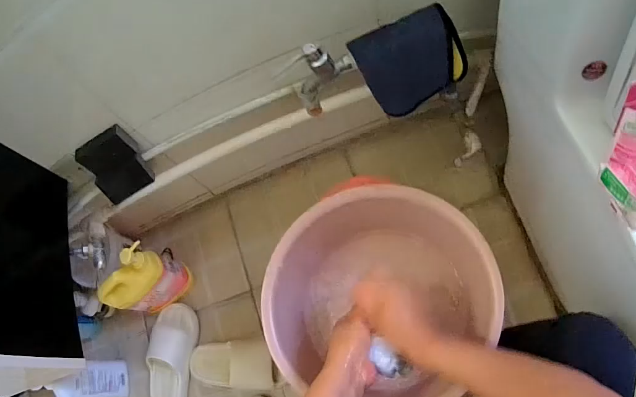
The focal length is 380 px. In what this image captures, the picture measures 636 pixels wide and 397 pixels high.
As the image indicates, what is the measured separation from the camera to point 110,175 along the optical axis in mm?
631

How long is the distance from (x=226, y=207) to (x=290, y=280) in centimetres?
42.4

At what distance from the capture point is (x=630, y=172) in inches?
11.61

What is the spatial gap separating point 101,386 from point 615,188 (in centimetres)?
98.0

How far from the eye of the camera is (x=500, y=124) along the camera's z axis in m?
0.769

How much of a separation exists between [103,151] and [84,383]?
0.486 meters

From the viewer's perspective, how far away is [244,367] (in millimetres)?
691

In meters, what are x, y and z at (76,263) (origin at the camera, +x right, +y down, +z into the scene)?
(-0.568, 0.129, 0.751)

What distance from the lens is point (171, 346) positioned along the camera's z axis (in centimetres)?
73.7

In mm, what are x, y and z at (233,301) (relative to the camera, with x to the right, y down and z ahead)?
(-188, 222, 799)

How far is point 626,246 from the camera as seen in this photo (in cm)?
34.0

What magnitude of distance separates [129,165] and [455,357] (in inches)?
23.93

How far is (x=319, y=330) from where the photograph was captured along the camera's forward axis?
0.549 meters

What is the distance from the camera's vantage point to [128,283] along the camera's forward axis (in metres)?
0.648

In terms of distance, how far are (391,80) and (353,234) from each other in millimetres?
259

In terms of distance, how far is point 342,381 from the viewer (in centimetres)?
36.3

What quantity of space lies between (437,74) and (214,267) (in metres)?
0.624

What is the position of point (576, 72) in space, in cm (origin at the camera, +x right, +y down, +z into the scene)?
(31.0, -16.9, 37.1)
